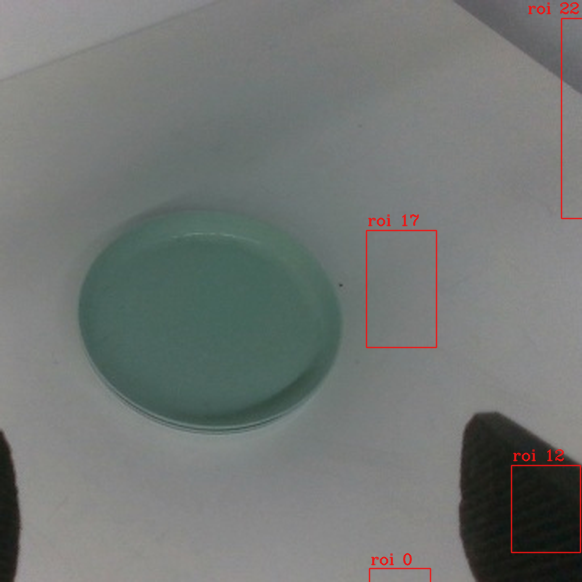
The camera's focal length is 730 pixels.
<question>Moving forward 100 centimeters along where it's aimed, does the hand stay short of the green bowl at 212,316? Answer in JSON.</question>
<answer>{"answer": false}</answer>
